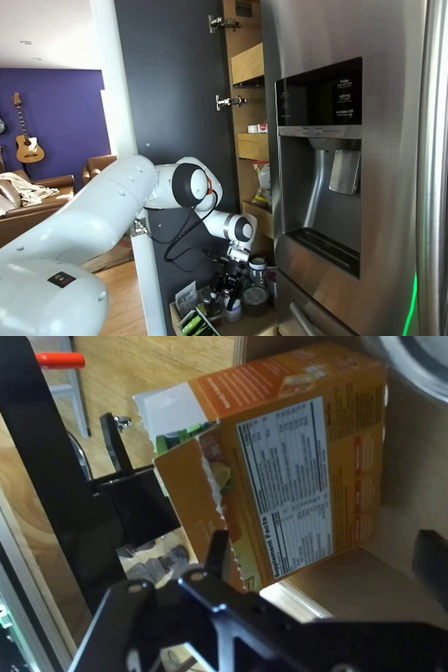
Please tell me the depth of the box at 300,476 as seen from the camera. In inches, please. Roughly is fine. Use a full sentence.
The box at 300,476 has a depth from the camera of 8 in.
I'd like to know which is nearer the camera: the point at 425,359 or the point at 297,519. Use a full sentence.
Looking at the point at 425,359 and the point at 297,519, what sits nearer the lens is the point at 425,359.
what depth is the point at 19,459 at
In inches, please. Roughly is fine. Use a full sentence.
The point at 19,459 appears at a camera distance of 16 in.
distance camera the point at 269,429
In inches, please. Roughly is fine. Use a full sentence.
The photo places the point at 269,429 at a depth of 7 in.
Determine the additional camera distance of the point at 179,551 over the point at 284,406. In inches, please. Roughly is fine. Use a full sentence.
With the point at 284,406 set to zero depth, the point at 179,551 sits at 64 in.
